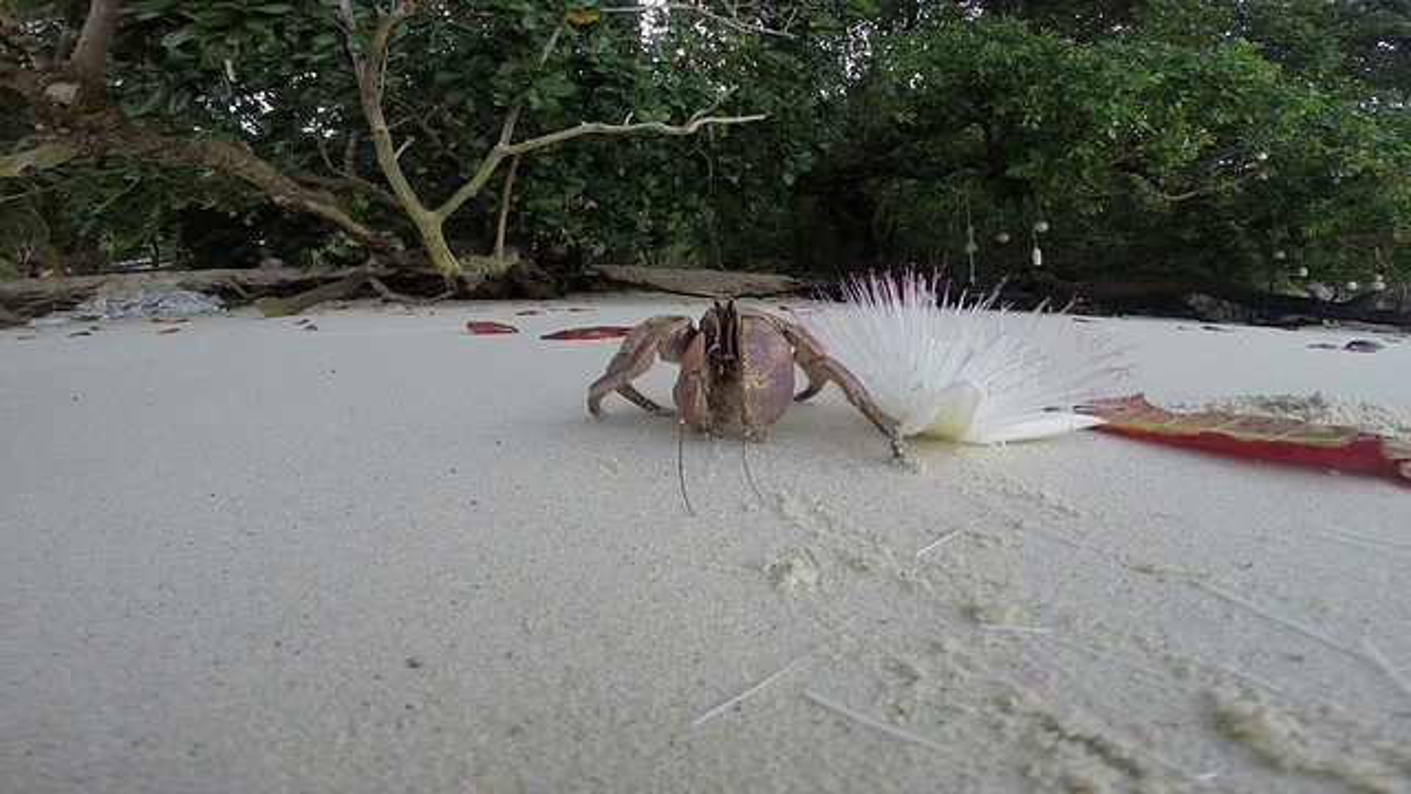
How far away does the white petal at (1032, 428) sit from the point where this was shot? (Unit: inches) Estimated at 13.4 inches.
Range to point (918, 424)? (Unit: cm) Its depth is about 33.5 centimeters.
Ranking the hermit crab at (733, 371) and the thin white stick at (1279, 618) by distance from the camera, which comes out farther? The hermit crab lies farther out.
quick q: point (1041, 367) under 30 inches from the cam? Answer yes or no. yes
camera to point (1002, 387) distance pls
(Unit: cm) 33.7 centimeters or so.
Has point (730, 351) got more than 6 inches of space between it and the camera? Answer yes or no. yes
